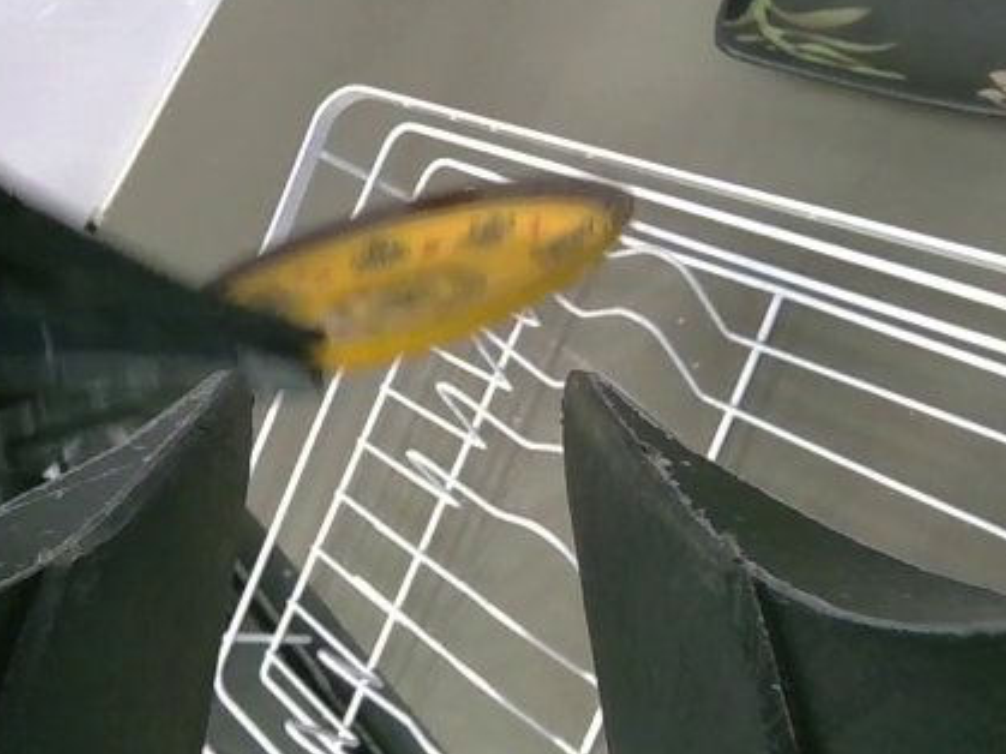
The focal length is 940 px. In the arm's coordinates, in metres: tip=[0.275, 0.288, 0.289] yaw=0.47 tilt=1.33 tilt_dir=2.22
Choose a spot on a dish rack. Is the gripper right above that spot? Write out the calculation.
Dish rack: pixel (983, 411)
Going straight down, the gripper lands at: (838, 540)
Offset right in the image ≈ 0.058 m
Offset up in the image ≈ 0.041 m
Image right, in the arm's axes = (cos(yaw), sin(yaw)) = (cos(0.47), sin(0.47)) = (0.892, 0.453)
Image up, in the arm's axes = (-sin(yaw), cos(yaw)) = (-0.453, 0.892)
Move = offset right * image right + offset up * image up = 0.058 * (0.892, 0.453) + 0.041 * (-0.453, 0.892) = (0.033, 0.063) m
New position = tip + move = (0.275, 0.288) + (0.033, 0.063) = (0.308, 0.351) m
Distance to move = sqrt(0.033^2 + 0.063^2) = 0.071 m
Lined up (within 0.02 m)? 0.071 >= 0.02, so no
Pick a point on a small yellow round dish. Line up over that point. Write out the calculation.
Small yellow round dish: pixel (399, 279)
Going straight down, the gripper lands at: (838, 540)
Offset right in the image ≈ -0.052 m
Offset up in the image ≈ 0.052 m
Image right, in the arm's axes = (cos(yaw), sin(yaw)) = (cos(0.47), sin(0.47)) = (0.892, 0.453)
Image up, in the arm's axes = (-sin(yaw), cos(yaw)) = (-0.453, 0.892)
Move = offset right * image right + offset up * image up = -0.052 * (0.892, 0.453) + 0.052 * (-0.453, 0.892) = (-0.070, 0.023) m
New position = tip + move = (0.275, 0.288) + (-0.070, 0.023) = (0.205, 0.311) m
Distance to move = sqrt((-0.070)^2 + 0.023^2) = 0.074 m
Lined up before the move (within 0.02 m)? 0.074 >= 0.02, so no
